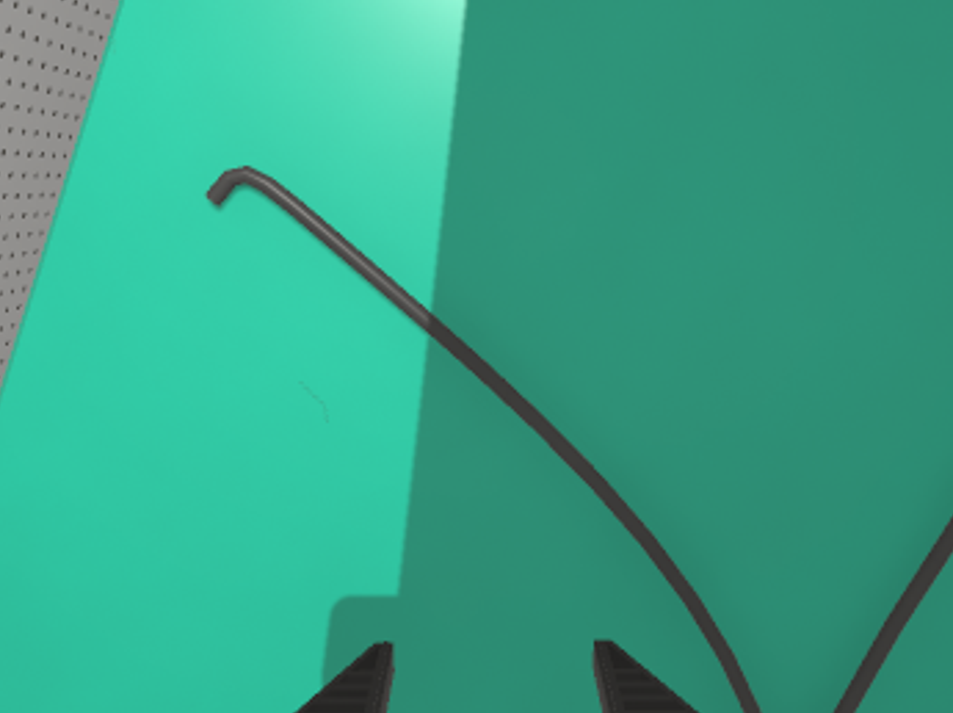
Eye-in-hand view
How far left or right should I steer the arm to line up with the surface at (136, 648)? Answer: Left by 8.5 cm
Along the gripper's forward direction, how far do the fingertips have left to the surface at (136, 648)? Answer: 1.8 cm
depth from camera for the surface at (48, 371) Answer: 18.2 cm
